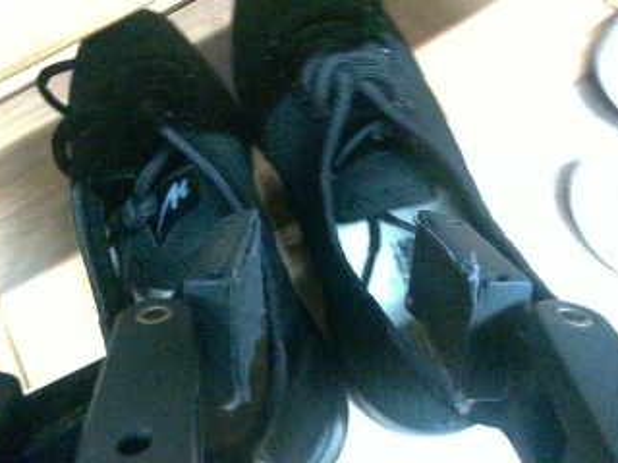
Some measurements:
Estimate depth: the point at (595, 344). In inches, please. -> 2.4 in
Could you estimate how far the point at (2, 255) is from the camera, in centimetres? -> 24.0 cm
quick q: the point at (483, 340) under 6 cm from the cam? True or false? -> false
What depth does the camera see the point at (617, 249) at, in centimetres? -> 21.1 cm
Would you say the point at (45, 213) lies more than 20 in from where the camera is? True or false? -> false
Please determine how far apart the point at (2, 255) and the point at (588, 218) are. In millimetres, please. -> 326 mm
